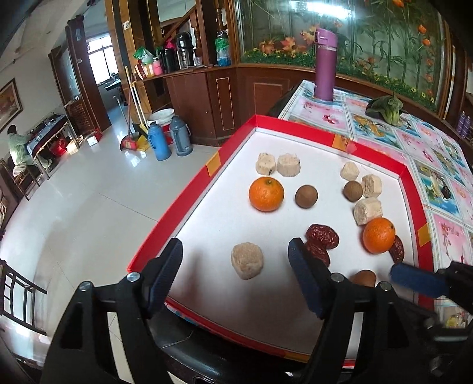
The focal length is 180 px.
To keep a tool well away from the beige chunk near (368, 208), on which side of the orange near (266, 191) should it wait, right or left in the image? left
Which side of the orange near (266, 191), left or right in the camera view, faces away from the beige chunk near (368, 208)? left
